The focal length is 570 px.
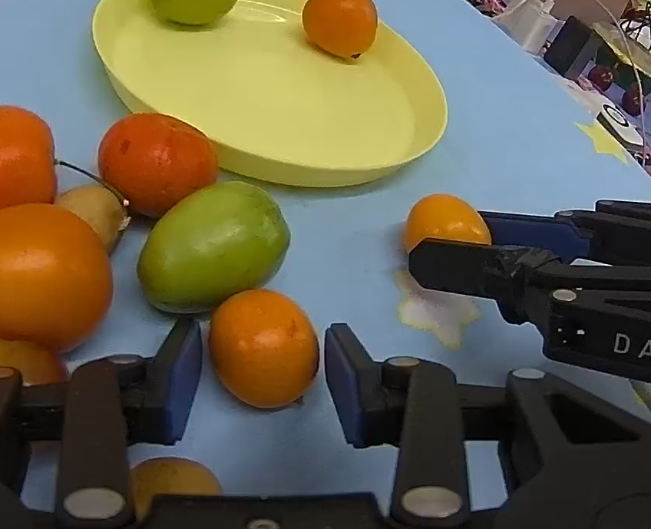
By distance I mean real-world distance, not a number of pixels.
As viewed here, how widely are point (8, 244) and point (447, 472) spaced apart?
110 millimetres

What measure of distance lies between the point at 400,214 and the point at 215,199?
104 mm

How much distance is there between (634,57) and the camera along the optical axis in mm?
749

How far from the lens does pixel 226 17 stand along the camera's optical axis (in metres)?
0.301

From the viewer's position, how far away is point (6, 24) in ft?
0.772

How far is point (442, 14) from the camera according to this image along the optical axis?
0.429 meters

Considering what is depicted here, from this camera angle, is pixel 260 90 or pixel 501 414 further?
pixel 260 90

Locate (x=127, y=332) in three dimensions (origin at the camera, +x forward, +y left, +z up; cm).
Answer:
(16.3, 5.8, -2.1)

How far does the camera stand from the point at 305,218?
0.726 feet

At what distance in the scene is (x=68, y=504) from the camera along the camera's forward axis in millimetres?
60

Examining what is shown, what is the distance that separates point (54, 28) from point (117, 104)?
72 millimetres

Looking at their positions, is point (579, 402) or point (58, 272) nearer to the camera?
point (579, 402)

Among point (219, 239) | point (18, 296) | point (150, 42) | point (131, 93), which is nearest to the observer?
point (18, 296)

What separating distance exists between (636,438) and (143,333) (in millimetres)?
136

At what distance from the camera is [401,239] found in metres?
0.233

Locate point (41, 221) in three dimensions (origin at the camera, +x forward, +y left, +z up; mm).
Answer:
(130, 71, 10)

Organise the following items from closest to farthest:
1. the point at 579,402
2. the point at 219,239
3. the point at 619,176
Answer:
the point at 579,402 → the point at 219,239 → the point at 619,176

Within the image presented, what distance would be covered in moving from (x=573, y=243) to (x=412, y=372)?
5.45 inches

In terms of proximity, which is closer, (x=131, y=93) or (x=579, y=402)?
(x=579, y=402)

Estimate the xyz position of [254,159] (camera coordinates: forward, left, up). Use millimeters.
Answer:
(210, 26, 39)

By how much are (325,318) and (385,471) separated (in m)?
0.057

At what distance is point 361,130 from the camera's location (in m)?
0.268

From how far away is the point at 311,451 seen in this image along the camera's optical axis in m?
0.160
